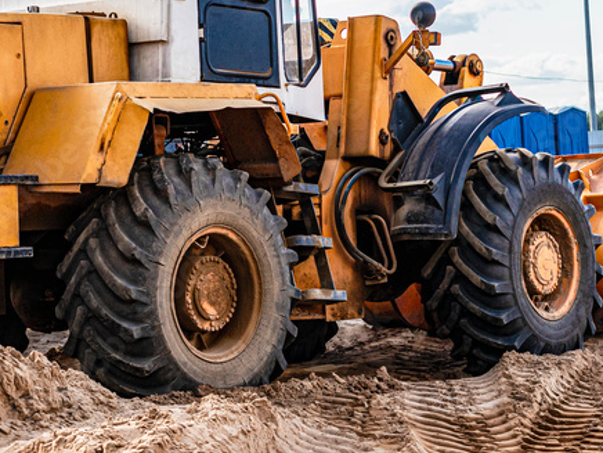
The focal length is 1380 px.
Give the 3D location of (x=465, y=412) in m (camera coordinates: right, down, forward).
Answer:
(0.84, 0.96, 7.31)

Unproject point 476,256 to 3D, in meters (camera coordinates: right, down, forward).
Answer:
(1.06, 0.18, 8.58)

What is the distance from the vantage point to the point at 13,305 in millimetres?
6959

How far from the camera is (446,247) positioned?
8.59 m

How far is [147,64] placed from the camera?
7.25 m

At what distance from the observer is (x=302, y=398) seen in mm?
7219

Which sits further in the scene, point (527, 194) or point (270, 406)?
point (527, 194)

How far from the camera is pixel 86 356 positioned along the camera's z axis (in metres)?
6.59

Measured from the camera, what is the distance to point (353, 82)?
28.7 feet

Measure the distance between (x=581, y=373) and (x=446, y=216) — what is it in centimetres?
119

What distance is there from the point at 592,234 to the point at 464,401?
232 cm

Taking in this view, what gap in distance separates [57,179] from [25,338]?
1837 millimetres

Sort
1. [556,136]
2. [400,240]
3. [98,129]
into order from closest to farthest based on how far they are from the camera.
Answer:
[98,129] → [400,240] → [556,136]

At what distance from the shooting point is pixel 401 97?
902 cm

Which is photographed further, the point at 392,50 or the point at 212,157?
the point at 392,50

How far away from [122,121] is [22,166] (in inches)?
20.8

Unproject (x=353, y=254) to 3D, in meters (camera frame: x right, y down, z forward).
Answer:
(0.30, 0.16, 8.25)

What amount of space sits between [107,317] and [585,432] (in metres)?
2.38

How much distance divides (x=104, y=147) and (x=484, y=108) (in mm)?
3377

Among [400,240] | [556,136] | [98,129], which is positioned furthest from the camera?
[556,136]

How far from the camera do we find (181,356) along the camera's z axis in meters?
6.70

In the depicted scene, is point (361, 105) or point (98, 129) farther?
point (361, 105)

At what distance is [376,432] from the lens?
6721 mm
